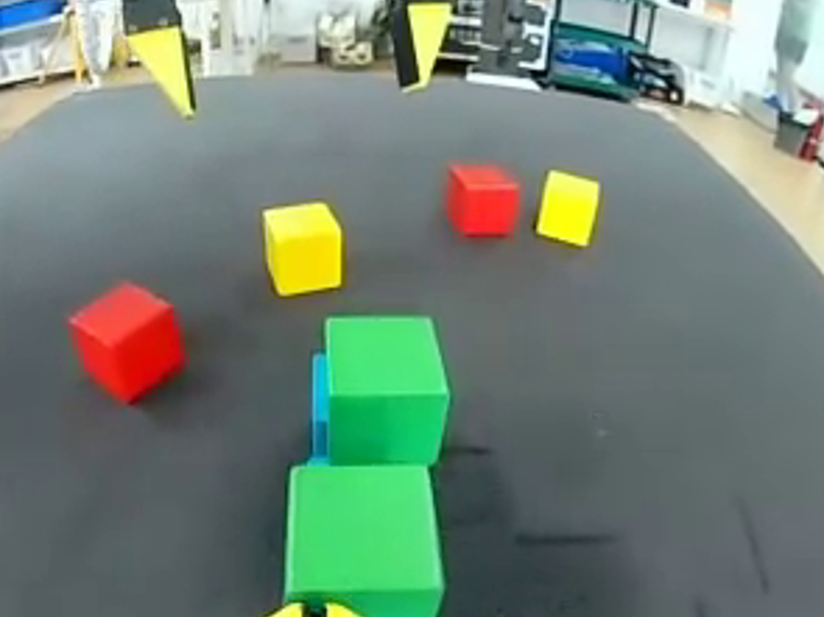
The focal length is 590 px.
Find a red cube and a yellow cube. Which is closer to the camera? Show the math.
Red cube: pixel (129, 339), depth ≈ 20.7 cm
Yellow cube: pixel (303, 235), depth ≈ 25.5 cm
Comparison: 20.7 < 25.5
Closer to the camera: red cube
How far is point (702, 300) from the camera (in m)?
0.275
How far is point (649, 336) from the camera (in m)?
0.251
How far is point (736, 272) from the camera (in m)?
0.298
